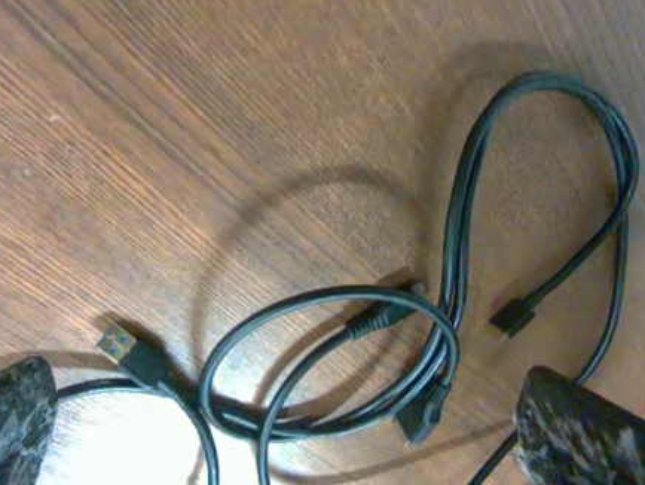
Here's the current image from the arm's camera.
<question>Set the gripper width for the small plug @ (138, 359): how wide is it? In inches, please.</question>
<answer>0.6 inches</answer>
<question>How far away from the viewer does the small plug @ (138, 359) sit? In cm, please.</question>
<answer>20.8 centimeters</answer>
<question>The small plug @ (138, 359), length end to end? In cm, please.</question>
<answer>3.2 centimeters</answer>
